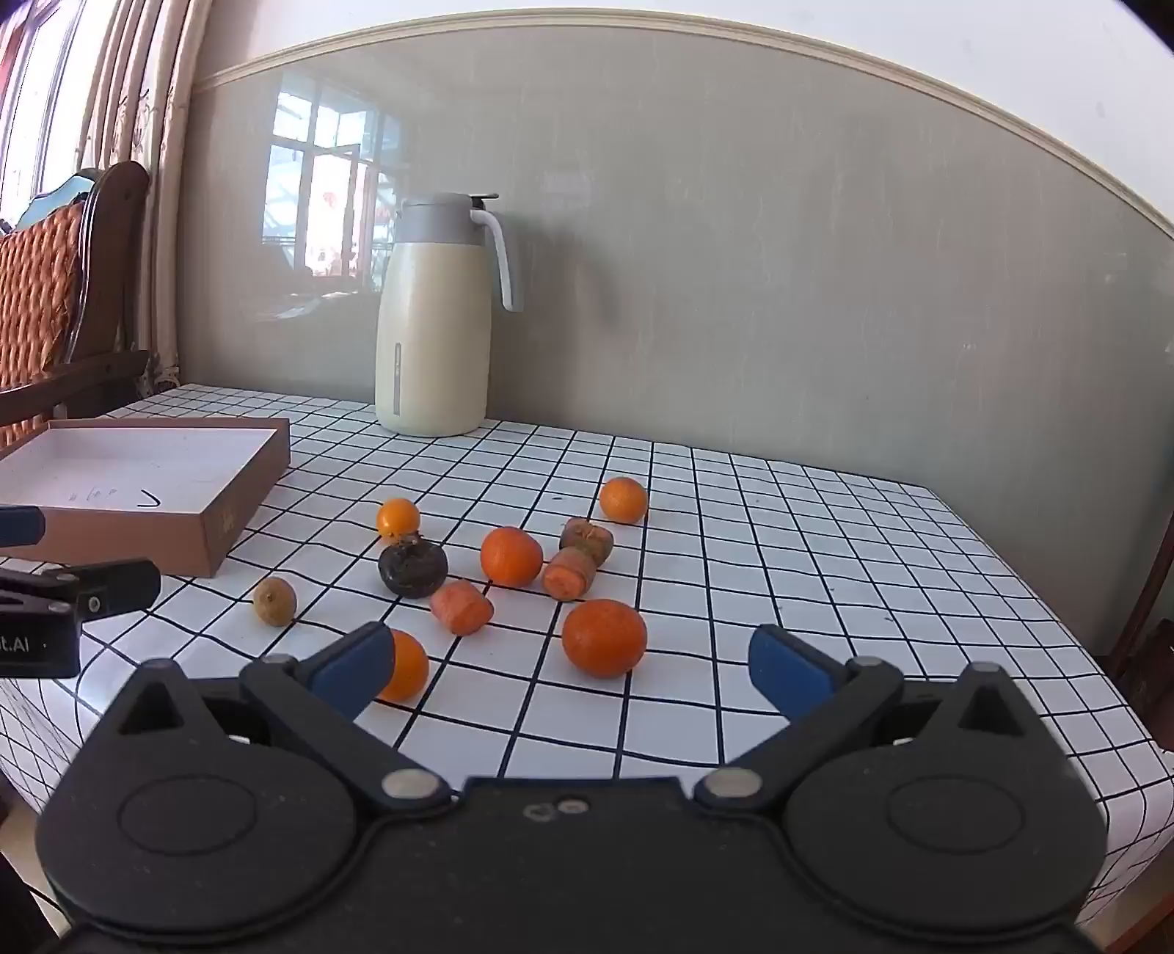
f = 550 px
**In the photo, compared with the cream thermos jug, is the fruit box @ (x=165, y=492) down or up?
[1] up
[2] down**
2

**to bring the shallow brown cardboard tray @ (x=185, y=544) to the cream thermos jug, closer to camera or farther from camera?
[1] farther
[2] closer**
1

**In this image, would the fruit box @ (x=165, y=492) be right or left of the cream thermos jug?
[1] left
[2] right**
1

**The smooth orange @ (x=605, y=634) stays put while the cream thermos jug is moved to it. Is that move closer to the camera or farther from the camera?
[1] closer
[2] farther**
1

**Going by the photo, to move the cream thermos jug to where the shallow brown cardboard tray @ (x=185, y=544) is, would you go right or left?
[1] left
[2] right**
1

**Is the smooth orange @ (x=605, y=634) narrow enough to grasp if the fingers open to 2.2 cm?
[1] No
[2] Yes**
1

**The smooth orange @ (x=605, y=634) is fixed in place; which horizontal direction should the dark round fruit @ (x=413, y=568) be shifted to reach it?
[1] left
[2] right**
2

